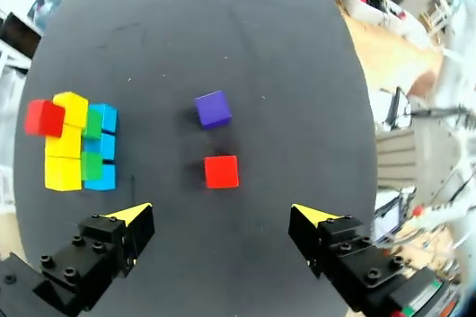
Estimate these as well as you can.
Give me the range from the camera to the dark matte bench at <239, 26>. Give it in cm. 23.6 cm
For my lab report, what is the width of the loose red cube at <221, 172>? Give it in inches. 1.2 in
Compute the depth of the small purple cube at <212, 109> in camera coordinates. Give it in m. 0.186 m
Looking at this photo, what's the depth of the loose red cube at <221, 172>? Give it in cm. 17.6 cm
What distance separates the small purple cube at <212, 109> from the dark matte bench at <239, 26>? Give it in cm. 14.4 cm
